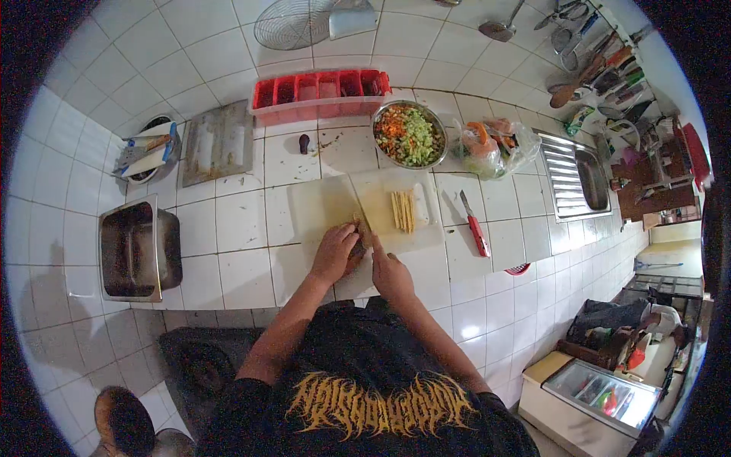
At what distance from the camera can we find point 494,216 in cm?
63.8

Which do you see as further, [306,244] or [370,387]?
[306,244]

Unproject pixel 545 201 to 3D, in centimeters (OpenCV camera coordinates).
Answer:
(68.5, -14.4, 67.4)

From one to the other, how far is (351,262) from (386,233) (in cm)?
11.6

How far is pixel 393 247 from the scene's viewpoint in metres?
0.603

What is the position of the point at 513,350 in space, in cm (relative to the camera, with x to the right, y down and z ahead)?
(129.6, 95.2, 153.9)

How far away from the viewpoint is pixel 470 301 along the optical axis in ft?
4.941

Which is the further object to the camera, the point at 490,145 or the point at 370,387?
the point at 490,145

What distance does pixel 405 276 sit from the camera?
0.509 m

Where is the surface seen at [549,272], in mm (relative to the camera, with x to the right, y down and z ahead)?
(1699, 297, 1616)

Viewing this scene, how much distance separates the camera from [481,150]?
1.775 ft

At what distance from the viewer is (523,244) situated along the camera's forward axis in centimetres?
64.8

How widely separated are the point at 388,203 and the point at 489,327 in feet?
5.038

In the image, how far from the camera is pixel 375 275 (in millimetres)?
520

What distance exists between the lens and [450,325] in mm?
1506

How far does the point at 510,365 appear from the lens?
1.519 meters

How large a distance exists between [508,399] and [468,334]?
0.873 m

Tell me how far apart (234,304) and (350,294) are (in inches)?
12.19

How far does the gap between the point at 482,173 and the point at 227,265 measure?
75.8cm

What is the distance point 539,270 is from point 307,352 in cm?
205.2
